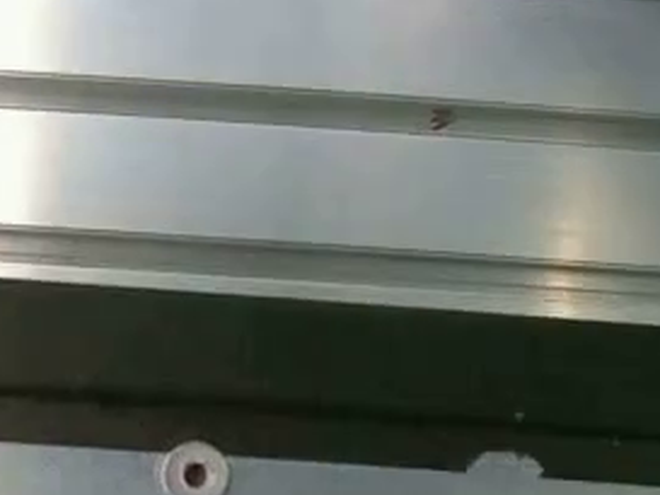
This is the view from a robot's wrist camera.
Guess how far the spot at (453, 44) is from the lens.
26.7 centimeters.
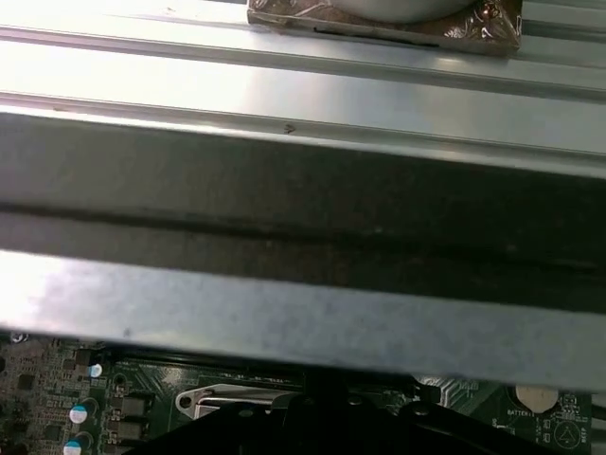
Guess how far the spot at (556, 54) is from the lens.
22.5 centimeters.
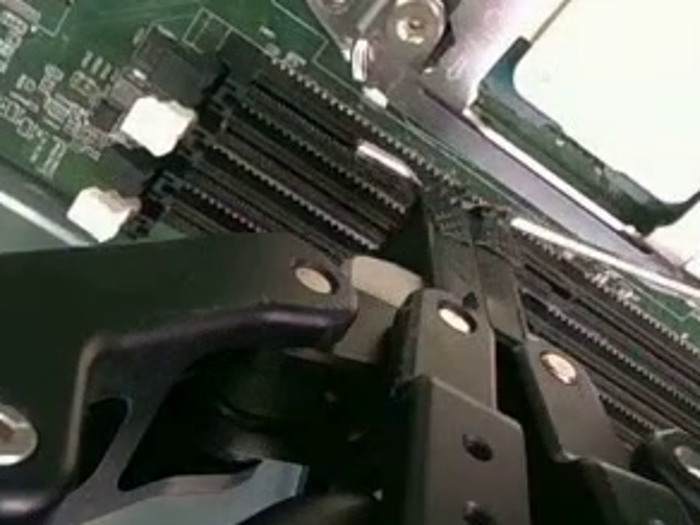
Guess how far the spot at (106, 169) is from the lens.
15.5 centimeters.
